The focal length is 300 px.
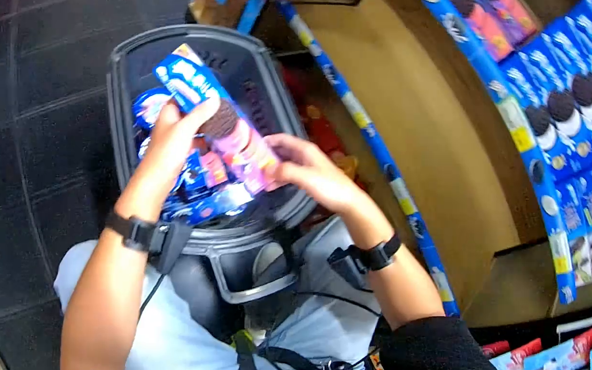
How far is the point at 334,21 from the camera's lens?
0.735m

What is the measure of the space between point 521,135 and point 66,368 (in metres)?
0.678

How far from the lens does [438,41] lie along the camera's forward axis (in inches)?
25.71

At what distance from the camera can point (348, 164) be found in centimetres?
80.2

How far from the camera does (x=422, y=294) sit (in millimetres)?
387

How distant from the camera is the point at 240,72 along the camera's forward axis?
67.9 cm

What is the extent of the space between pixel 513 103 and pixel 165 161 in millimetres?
491

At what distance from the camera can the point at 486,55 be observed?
1.160ft

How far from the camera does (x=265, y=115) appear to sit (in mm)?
680

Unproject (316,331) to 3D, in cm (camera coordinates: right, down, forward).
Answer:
(4.5, 26.3, 48.4)

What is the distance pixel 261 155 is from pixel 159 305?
0.849 feet

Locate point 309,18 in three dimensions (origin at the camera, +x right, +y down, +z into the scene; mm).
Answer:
(52, -469, 746)

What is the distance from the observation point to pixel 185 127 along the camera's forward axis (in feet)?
1.033

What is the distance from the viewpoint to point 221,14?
0.831 m

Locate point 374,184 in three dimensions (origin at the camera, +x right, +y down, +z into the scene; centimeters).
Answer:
(28.7, 0.3, 106.0)
